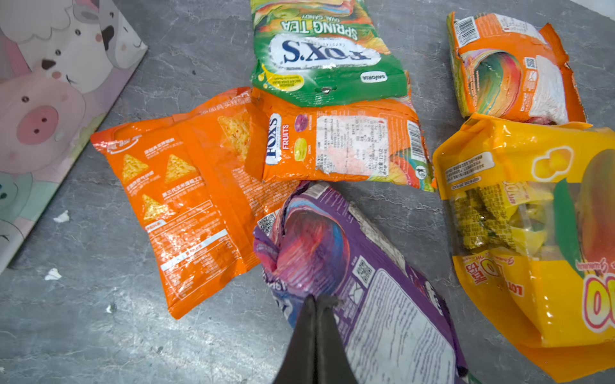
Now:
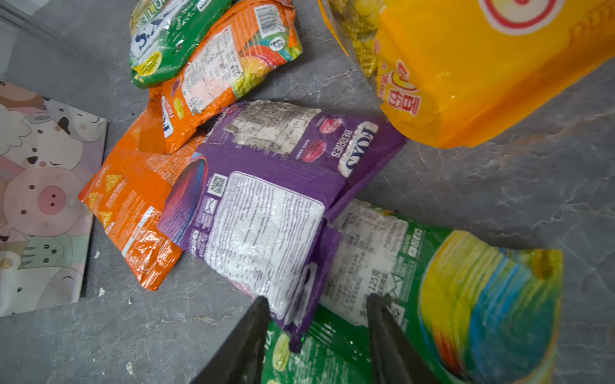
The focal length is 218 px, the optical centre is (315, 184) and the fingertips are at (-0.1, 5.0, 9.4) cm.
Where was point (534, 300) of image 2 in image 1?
out of view
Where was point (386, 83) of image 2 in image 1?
[476, 259]
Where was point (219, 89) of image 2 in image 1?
[358, 170]
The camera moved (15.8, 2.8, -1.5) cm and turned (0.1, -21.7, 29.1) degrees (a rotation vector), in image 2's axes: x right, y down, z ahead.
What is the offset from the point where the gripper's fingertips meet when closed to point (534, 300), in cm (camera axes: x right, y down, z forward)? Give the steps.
Same point in image 1: out of view, so can't triangulate
Depth by eye ≈ 8.7 cm
Right of the camera ≈ 8.8 cm
Down from the camera ≈ 4.4 cm
From the fingertips = (right, down, depth) - fingertips = (8.8, 4.4, 8.7) - (-0.1, 5.0, 9.4) = (8.9, -0.6, -0.7) cm
If I closed now, would that point be between the fingertips? no
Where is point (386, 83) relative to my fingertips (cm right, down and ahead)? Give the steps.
Same point in image 1: (476, 259)
Lens distortion: small
Without the rotation = (476, 259) rotated by (-0.1, 21.7, -29.1) degrees = (696, 136)
Shift in x = 696 - 386 = 310 px
Pixels from centre = 696 - 315 = 381 px
Depth = (focal length * move right - pixels from centre * move ahead) / shift = (218 * 15.8 - 381 * (-1.5)) / 310 = (3444.4 - (-571.5)) / 310 = 4015.9 / 310 = 13.0 cm
Right of the camera ≈ 4.2 cm
Down from the camera ≈ -5.6 cm
From the fingertips = (right, down, depth) - fingertips = (4.2, -5.6, 13.0) - (-0.1, 5.0, 9.4) = (4.3, -10.6, 3.6) cm
If I closed now, would that point be between the fingertips? no
